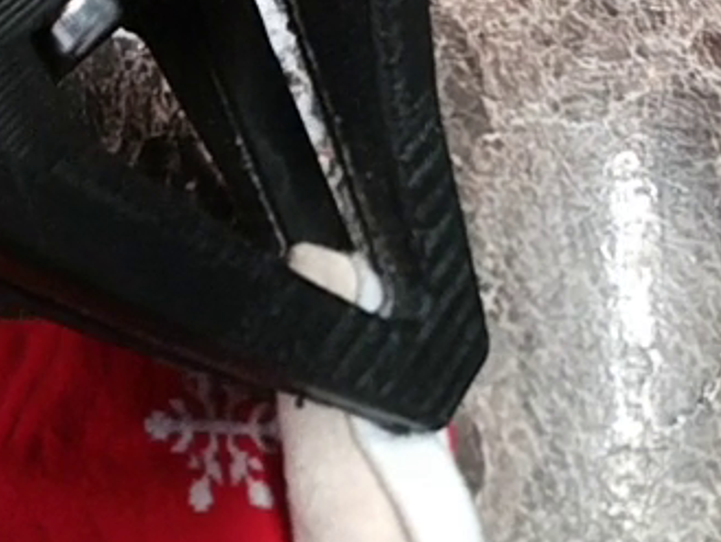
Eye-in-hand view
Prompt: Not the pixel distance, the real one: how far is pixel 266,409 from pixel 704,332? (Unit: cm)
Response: 6.9 cm

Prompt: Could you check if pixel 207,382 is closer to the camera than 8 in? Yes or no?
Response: yes

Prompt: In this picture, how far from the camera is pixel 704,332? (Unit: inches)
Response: 4.4 in

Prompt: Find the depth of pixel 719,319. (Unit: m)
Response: 0.112 m

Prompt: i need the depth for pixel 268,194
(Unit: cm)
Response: 9.2 cm

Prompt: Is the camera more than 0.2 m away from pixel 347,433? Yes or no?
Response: no

